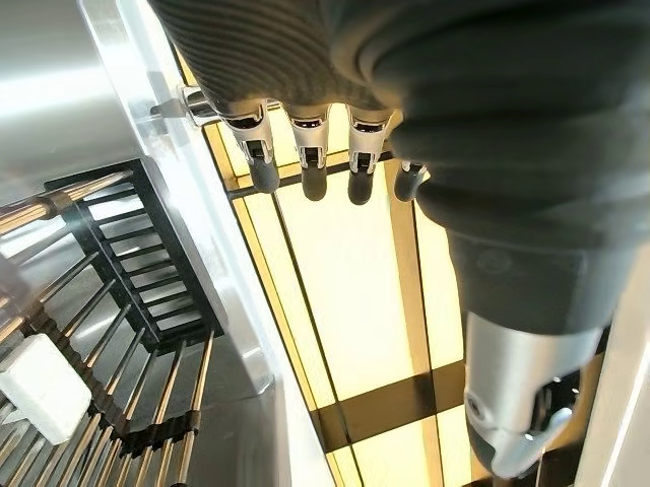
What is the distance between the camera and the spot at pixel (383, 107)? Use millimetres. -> 92 millimetres
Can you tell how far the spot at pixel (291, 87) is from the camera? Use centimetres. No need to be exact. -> 8 centimetres
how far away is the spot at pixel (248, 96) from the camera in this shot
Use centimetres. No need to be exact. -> 9 centimetres
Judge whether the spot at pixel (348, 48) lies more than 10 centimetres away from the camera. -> no
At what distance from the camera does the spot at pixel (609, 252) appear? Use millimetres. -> 50 millimetres
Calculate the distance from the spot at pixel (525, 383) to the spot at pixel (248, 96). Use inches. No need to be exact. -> 4 inches
